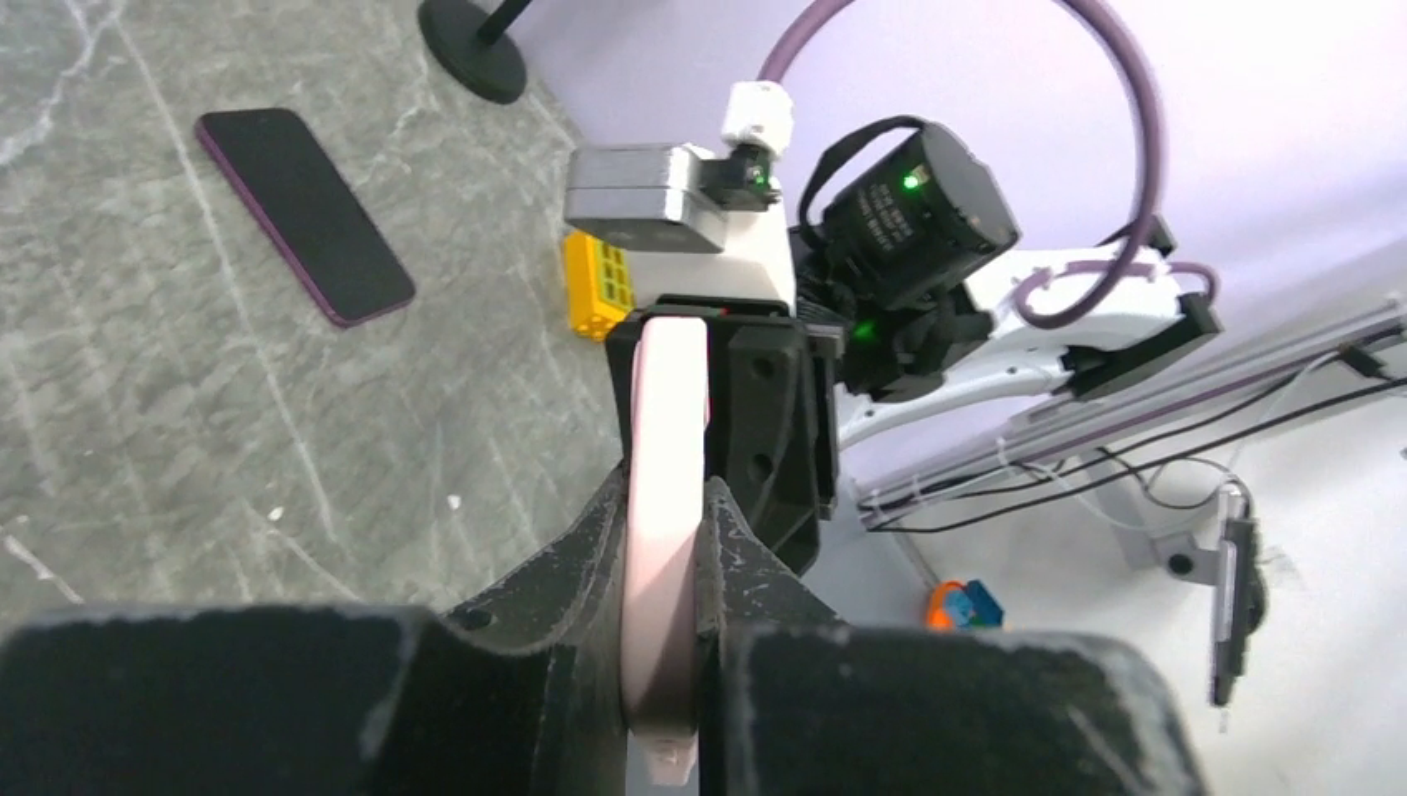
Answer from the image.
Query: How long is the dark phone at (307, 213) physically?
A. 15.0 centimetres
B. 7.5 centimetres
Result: A
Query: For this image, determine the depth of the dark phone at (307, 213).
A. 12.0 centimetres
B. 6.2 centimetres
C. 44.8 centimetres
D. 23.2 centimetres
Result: C
